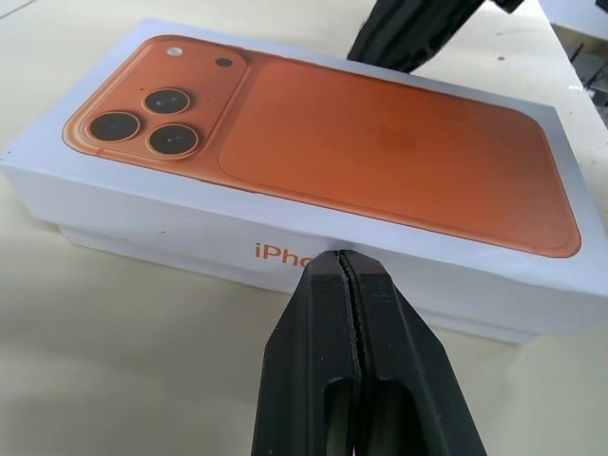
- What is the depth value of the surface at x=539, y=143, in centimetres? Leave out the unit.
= 13.1
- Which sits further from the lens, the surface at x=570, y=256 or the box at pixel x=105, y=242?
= box at pixel x=105, y=242
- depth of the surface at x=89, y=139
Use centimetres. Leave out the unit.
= 10.7
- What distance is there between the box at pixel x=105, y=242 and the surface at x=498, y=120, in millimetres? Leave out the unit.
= 148
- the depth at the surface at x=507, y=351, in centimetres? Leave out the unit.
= 13.2
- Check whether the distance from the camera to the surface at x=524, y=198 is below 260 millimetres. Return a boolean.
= true
